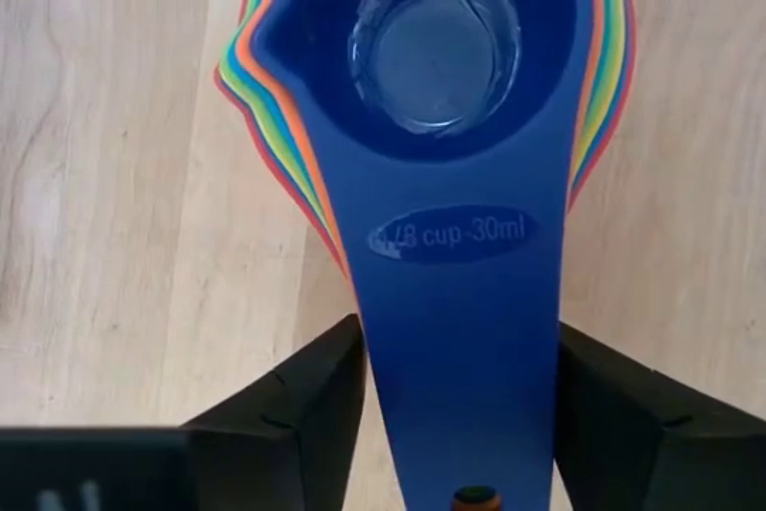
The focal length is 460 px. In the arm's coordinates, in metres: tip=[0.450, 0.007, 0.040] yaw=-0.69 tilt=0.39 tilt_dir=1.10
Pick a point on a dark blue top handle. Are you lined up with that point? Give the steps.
Dark blue top handle: at (375, 354)
Where the gripper would land: (450, 340)
Gap right in the image ≈ -0.014 m
Gap up in the image ≈ 0.001 m
Image right, in the arm's axes = (cos(yaw), sin(yaw)) = (cos(-0.69), sin(-0.69)) = (0.771, -0.637)
Image up, in the arm's axes = (-sin(yaw), cos(yaw)) = (0.637, 0.771)
Move = gap right × image right + gap up × image up = -0.014 × (0.771, -0.637) + 0.001 × (0.637, 0.771) = (-0.010, 0.010) m
Target = tip + move = (0.450, 0.007) + (-0.010, 0.010) = (0.440, 0.017) m
Length of the move = √((-0.010)² + 0.010²) = 0.014 m
Lined up (within 0.02 m)? 0.014 < 0.02, so yes
